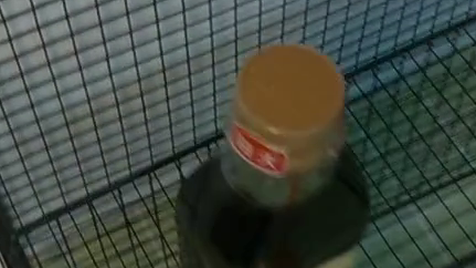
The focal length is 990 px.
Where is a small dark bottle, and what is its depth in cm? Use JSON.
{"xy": [274, 199], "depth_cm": 31.6}
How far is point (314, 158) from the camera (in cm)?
29.5
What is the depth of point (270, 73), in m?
0.292
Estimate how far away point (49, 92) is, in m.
0.460
